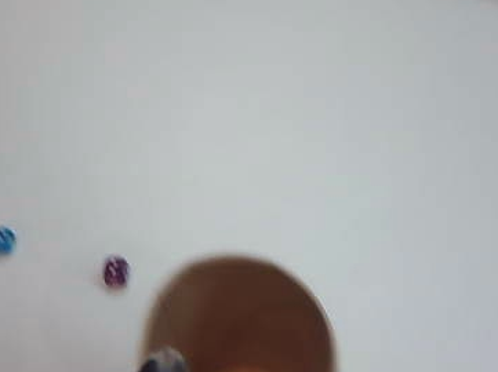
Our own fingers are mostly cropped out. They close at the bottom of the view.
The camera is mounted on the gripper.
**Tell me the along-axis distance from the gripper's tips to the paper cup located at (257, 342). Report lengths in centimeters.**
Ignoring sideways offset, the paper cup located at (257, 342) is ahead of the fingertips along the gripper's pointing direction by 13.3 cm.

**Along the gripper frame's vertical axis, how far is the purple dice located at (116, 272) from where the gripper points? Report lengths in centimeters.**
The TCP, moving up or down in gripper coordinates to center on the purple dice located at (116, 272), needs to go 17.4 cm down.

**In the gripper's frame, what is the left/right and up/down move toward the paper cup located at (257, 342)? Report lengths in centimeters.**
The in-plane displacement from the gripper axis to the paper cup located at (257, 342) amounts to 2.2 cm to the right and 16.0 cm down.

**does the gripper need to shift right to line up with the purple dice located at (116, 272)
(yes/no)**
No

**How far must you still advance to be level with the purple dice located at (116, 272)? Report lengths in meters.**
In the gripper's forward direction, the gap from the tips to the purple dice located at (116, 272) measures 0.189 m.

